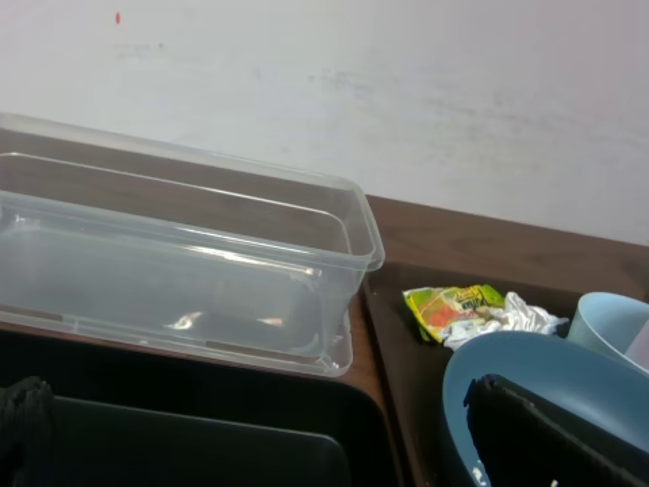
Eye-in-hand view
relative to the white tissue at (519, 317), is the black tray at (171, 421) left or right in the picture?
Left.
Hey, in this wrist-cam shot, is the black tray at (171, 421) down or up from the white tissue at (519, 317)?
Down.
